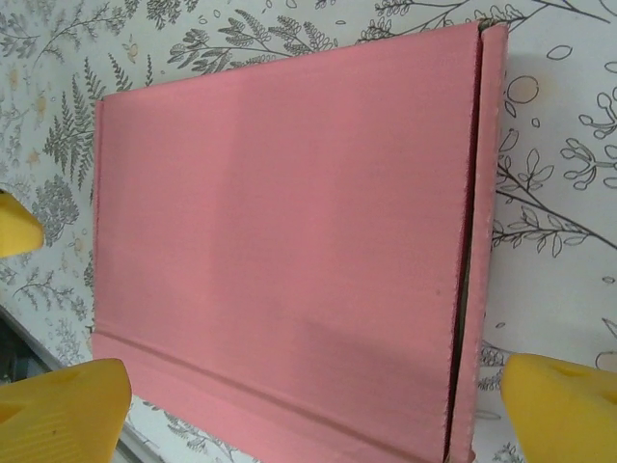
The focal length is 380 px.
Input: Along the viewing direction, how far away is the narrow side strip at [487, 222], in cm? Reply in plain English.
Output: Looking through the camera, the narrow side strip at [487, 222] is about 10.5 centimeters away.
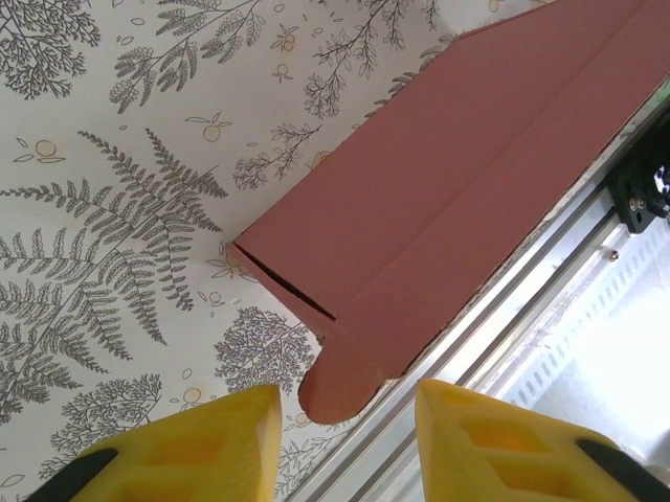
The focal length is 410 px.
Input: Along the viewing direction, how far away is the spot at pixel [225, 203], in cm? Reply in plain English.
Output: Looking through the camera, the spot at pixel [225, 203] is about 21.9 centimeters away.
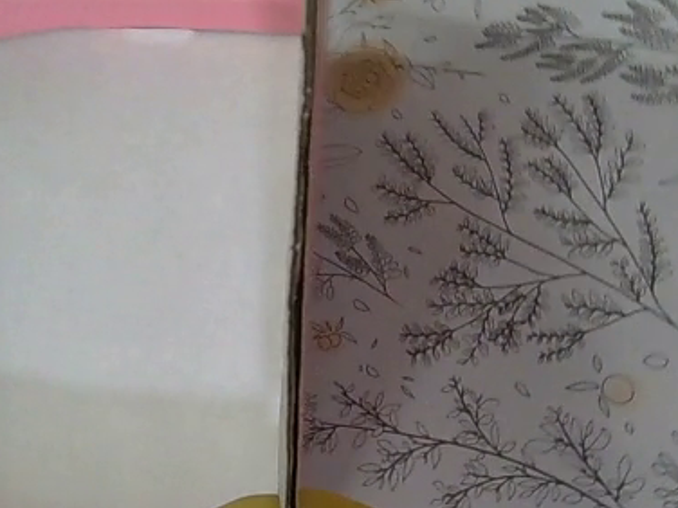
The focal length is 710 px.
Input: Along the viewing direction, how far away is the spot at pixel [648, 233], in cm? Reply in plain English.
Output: Looking through the camera, the spot at pixel [648, 233] is about 22.7 centimeters away.
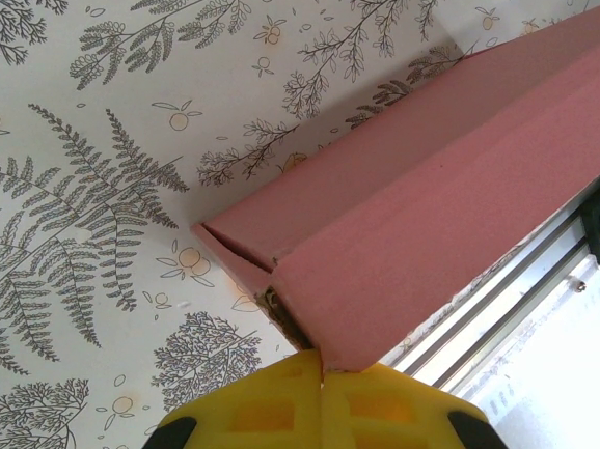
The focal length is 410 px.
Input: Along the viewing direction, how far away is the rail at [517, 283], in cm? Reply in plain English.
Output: Looking through the camera, the rail at [517, 283] is about 31.8 centimeters away.
